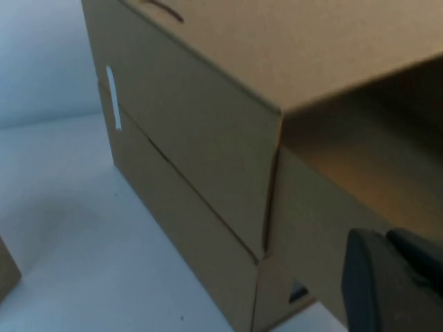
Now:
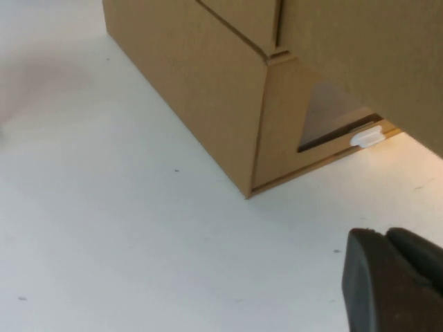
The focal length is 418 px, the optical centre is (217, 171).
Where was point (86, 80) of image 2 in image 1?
[97, 219]
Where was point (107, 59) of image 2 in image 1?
[115, 193]
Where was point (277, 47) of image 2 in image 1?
[265, 251]
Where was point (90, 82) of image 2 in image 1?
[101, 221]
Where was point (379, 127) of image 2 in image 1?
hidden
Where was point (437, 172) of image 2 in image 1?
hidden
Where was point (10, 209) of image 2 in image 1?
out of view
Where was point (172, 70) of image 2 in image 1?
[175, 224]
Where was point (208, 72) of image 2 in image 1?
[208, 244]
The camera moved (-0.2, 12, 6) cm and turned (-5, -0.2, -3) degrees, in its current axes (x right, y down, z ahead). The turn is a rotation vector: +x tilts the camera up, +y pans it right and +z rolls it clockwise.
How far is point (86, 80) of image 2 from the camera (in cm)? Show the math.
In image 1: (97, 219)
Lens distortion: small
With the camera's turn undone = (97, 219) rotated by (5, 0.2, 3) degrees = (98, 176)
Disparity in y = 176 - 80 = 96 px
Pixels from centre = 176 - 171 = 5 px
Depth = (focal length · move down - pixels from centre · move ahead) / disparity = (418 · 12 - 5 · 6) / 96 = (5016 - 30) / 96 = 4986 / 96 = 51.9 cm
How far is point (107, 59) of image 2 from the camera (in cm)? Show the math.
In image 1: (115, 193)
Lens distortion: small
With the camera's turn undone = (115, 193) rotated by (5, 0.2, 3) degrees = (117, 151)
Disparity in y = 151 - 59 = 92 px
Pixels from centre = 151 - 171 = -20 px
Depth = (focal length · move down - pixels from centre · move ahead) / disparity = (418 · 12 - (-20) · 6) / 92 = (5016 - (-120)) / 92 = 5136 / 92 = 55.8 cm
